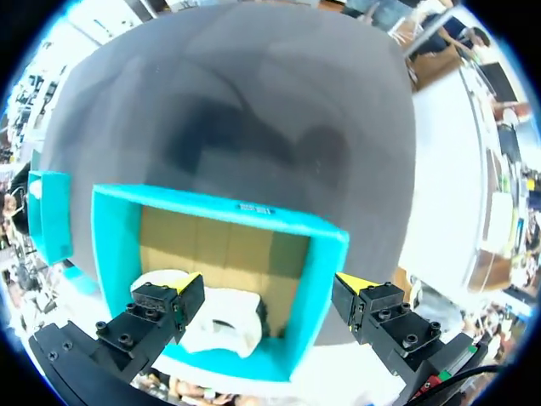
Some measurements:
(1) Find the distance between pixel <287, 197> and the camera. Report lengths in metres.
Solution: I'd say 0.318 m.
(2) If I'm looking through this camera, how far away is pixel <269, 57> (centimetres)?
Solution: I'd say 30.1 cm.
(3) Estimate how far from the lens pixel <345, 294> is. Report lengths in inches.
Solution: Looks like 3.3 in.
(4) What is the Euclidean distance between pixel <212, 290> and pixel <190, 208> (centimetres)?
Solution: Just about 22.1 cm.
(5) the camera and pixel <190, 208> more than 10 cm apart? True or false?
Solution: True
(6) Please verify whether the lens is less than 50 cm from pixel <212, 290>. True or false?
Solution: True
